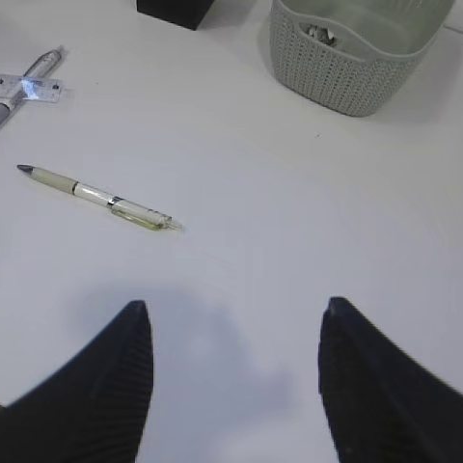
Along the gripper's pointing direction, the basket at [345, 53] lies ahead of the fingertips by 13 in.
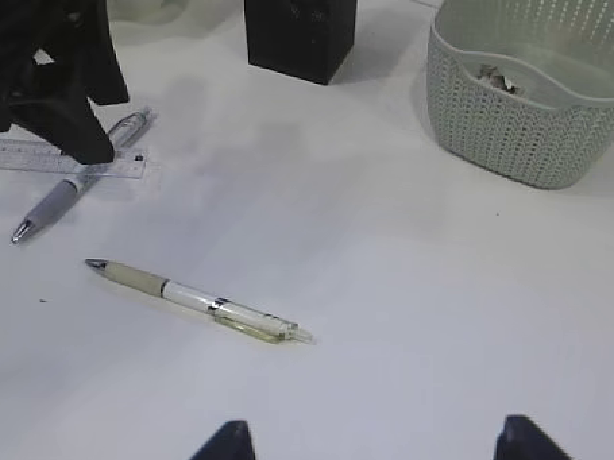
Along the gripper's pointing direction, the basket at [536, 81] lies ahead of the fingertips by 14 in.
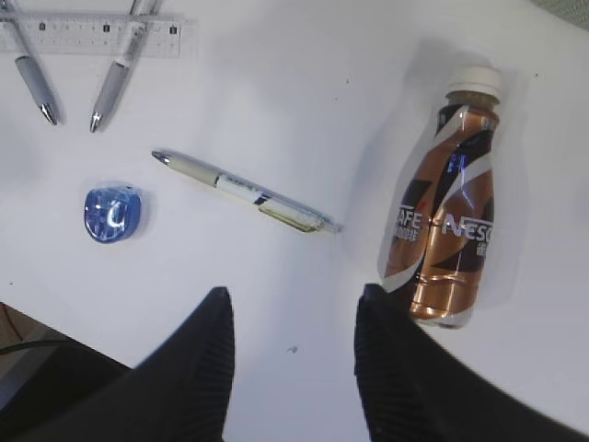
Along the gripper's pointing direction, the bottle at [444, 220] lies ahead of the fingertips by 6 in.
